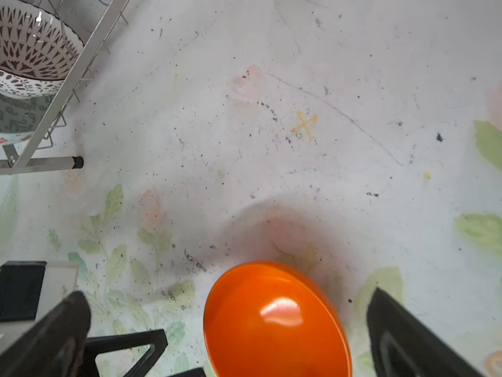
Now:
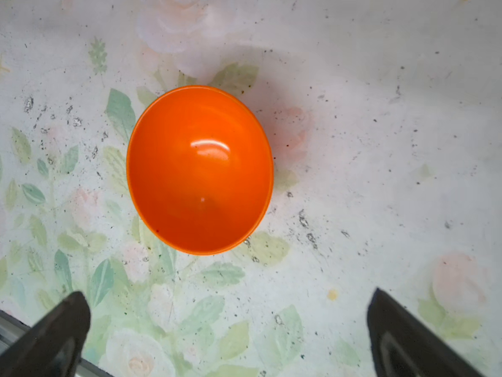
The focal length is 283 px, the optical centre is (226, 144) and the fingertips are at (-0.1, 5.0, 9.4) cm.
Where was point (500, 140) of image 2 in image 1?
[239, 127]
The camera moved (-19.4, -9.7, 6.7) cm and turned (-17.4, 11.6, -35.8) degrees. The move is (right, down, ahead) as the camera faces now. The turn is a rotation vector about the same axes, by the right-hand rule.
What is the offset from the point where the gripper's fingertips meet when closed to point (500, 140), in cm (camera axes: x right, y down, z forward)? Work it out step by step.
In image 1: (239, 127)
Lens distortion: small
Without the rotation = (239, 127) rotated by (17.4, -11.6, 35.8) degrees = (219, 35)
Parallax in x = 219 - 500 = -281 px
Pixels from centre = 219 - 226 = -7 px
Depth = (focal length * move right - pixels from centre * move ahead) / parallax = (283 * (-19.4) - (-7) * 6.7) / (-281) = (-5490.2 - (-46.9)) / (-281) = -5443.3 / (-281) = 19.4 cm
Right of the camera = (x - centre x) * depth / focal length = (500 - 226) * 19.4 / 283 = 18.8 cm
Down from the camera = (y - centre y) * depth / focal length = (140 - 144) * 19.4 / 283 = -0.3 cm
Offset = (right, down, depth) - fingertips = (18.8, -0.3, 19.4) - (-0.1, 5.0, 9.4) = (18.9, -5.3, 10.0) cm
Would closing now pinch that exact spot? no
